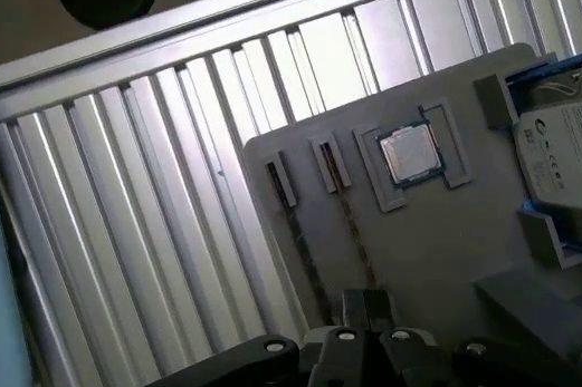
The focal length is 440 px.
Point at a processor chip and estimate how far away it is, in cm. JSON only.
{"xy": [409, 148], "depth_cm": 28.5}
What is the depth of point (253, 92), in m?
0.30
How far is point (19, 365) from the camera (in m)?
0.27
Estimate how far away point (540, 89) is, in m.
0.24
